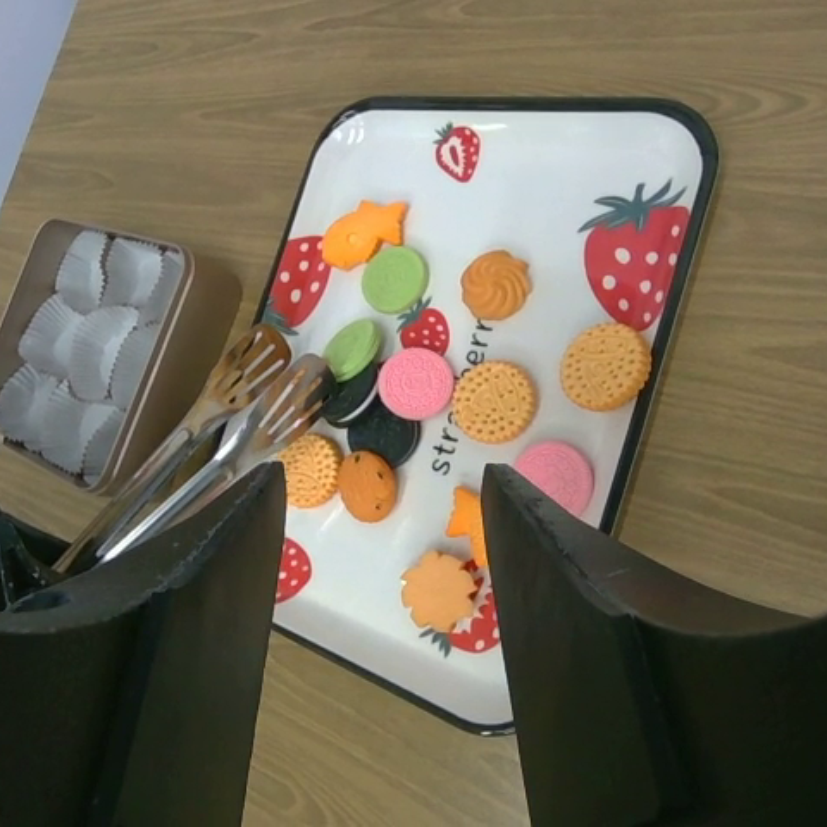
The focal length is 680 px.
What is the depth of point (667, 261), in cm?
35.4
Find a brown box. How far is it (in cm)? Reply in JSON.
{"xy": [195, 326], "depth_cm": 46.9}
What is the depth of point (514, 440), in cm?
37.5
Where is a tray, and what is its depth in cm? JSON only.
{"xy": [552, 155], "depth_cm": 40.0}
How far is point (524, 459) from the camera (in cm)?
36.4
